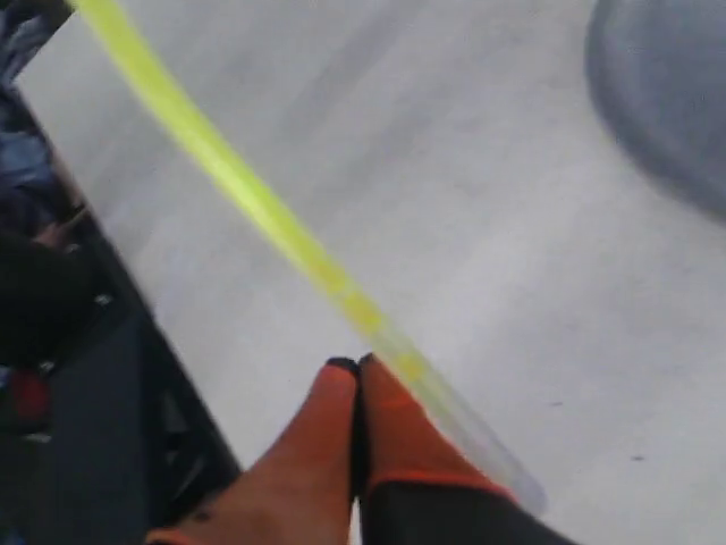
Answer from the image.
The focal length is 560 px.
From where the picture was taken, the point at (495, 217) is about 33.2 cm away.
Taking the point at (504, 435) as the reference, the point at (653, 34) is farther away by 4.6 cm.
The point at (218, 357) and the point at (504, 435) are 20.7 cm apart.
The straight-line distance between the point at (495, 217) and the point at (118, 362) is 29.6 cm.
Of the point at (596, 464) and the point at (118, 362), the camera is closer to the point at (596, 464).
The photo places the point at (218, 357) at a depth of 39.5 cm.
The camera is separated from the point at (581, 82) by 34.2 cm.
